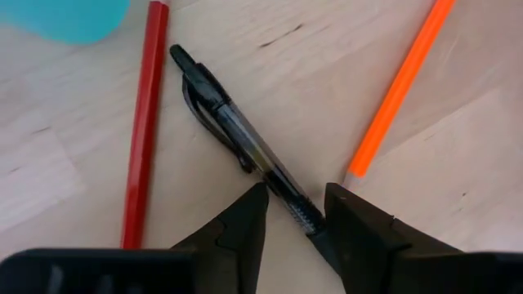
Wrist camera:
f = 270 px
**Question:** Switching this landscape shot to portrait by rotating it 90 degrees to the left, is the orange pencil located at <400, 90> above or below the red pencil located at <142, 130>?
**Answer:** Above

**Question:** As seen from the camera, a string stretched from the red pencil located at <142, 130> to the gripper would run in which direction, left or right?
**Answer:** Right

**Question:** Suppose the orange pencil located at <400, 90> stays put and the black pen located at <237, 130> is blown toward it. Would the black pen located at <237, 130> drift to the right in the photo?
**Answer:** Yes

